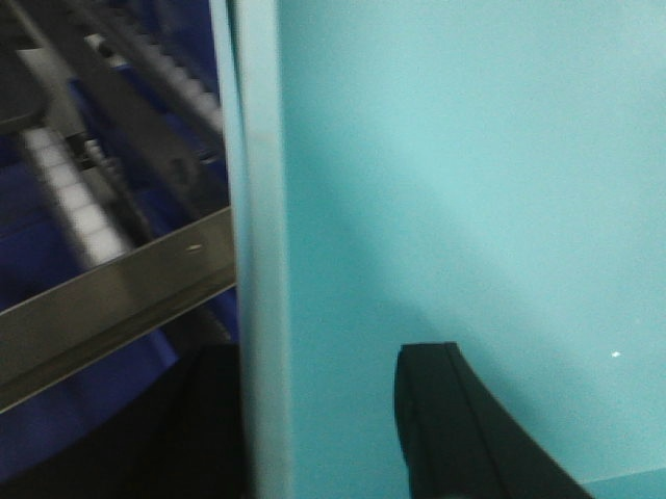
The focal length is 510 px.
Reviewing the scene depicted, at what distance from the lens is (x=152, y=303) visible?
0.425 meters

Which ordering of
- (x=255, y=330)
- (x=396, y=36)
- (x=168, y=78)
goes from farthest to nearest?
(x=168, y=78)
(x=396, y=36)
(x=255, y=330)

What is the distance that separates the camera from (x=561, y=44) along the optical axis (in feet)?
0.572

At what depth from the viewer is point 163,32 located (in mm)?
633

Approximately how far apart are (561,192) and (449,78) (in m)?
0.058

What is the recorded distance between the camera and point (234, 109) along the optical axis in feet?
0.300

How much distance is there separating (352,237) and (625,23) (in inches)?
4.77

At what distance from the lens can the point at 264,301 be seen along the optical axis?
91 mm

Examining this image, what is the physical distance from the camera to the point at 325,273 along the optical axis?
0.166 metres

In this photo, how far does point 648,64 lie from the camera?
0.184 meters

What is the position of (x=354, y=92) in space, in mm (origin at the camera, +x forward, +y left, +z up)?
(160, -11, 42)

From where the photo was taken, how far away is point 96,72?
22.11 inches

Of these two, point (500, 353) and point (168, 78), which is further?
point (168, 78)

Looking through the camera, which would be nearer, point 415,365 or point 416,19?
point 415,365

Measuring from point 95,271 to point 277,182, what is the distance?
338mm

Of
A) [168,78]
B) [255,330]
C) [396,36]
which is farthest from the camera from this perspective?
[168,78]

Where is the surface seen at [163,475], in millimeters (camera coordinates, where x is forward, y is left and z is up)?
(70, 21, -33)

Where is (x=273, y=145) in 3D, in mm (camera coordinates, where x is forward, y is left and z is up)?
(88, 8, 14)

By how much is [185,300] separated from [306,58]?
32.9cm

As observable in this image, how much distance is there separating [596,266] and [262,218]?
0.482ft

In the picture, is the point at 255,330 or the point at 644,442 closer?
the point at 255,330

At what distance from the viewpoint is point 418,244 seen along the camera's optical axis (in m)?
0.170

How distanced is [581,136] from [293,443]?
0.476ft
